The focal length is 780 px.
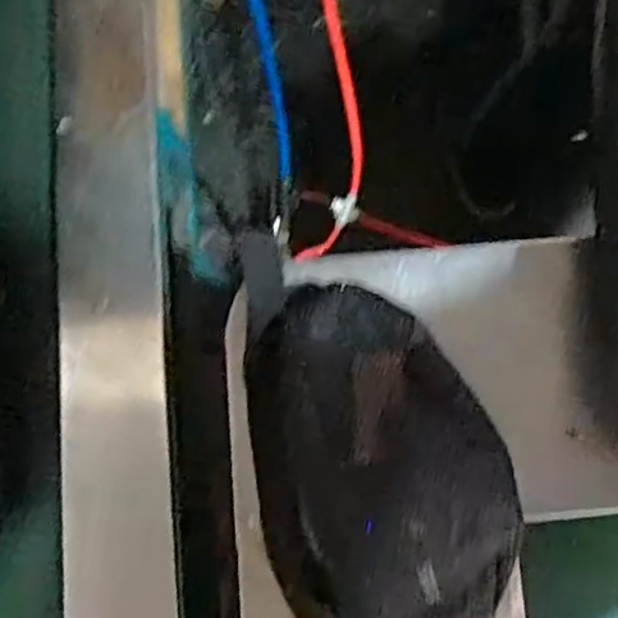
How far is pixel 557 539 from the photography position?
584 mm

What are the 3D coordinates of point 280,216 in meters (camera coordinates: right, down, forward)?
(-0.034, -0.116, 0.987)

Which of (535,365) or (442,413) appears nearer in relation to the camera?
(442,413)

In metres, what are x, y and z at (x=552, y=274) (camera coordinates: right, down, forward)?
(0.194, -0.027, 0.606)

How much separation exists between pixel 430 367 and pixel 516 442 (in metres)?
0.104

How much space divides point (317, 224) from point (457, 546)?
1.796 feet

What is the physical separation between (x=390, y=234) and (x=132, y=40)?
44.5 centimetres

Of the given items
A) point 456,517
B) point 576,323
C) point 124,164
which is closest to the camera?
point 456,517

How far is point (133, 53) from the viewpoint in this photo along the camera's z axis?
703 mm

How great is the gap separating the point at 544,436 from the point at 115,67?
47.8 cm

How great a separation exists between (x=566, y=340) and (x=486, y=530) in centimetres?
16.7

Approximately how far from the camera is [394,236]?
40.82 inches

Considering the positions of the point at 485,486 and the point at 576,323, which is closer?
the point at 485,486

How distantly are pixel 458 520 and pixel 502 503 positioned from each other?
0.032m

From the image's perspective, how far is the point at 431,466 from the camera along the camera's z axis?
54.3 cm

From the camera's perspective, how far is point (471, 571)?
53.1 centimetres

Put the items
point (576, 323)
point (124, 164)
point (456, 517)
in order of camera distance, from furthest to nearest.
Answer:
point (124, 164), point (576, 323), point (456, 517)

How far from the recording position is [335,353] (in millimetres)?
587

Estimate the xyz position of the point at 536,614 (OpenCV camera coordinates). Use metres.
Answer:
(0.174, 0.234, 0.583)

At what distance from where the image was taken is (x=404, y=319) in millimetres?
571

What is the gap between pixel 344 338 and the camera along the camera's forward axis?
1.911 ft

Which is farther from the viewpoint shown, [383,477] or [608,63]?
[608,63]

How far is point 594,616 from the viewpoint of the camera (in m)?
0.581
